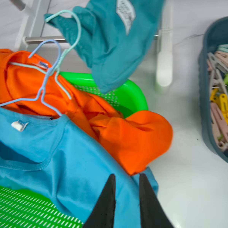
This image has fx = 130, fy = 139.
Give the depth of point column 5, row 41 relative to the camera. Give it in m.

0.438 meters

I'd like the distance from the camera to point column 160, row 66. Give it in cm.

24.6 centimeters

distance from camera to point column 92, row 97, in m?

0.244 meters

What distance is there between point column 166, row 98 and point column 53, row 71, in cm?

22.6 centimeters

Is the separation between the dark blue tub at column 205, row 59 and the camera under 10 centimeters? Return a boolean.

False

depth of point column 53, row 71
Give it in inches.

8.8 inches

